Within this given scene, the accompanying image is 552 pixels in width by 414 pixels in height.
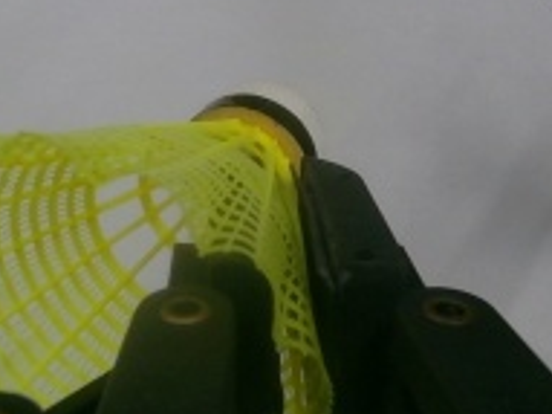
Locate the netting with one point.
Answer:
(85,247)

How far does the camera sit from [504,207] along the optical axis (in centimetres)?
42.6

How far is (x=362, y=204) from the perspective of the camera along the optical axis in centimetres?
9.7

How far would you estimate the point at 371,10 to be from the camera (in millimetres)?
451

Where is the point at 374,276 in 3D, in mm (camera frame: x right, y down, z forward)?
(12, 8, 78)

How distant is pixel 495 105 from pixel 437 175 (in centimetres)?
8.5

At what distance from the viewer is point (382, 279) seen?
78mm

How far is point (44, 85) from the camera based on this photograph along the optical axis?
33.9 centimetres

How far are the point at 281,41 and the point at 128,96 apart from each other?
114mm

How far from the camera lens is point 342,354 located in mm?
79

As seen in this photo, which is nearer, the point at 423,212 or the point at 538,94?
the point at 423,212

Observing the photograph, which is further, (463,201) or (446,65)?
(446,65)

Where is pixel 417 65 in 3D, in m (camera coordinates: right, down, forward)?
(0.099, -0.100, 0.447)

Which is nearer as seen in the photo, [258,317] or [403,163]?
[258,317]

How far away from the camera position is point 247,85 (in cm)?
38.9

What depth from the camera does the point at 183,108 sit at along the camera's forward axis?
36.5cm

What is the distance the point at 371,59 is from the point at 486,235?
0.139 meters
